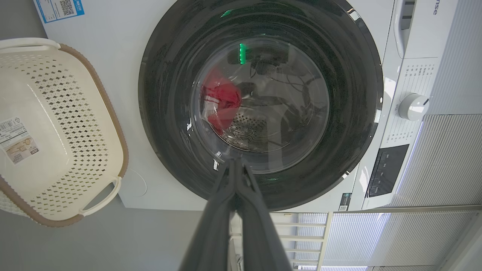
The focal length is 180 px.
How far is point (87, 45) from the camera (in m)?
0.358
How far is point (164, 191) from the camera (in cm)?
50.7
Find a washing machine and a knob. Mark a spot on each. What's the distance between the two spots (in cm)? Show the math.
Washing machine: at (320, 61), depth ≈ 32.6 cm
Knob: at (414, 105), depth ≈ 34.3 cm
Gap across the image ≈ 20.8 cm
Depth gap = 34.3 - 32.6 = 1.7 cm
Total distance = √(gap across the image² + depth gap²) = √(20.8² + 1.7²) = 20.9 cm
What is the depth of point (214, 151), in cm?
45.0
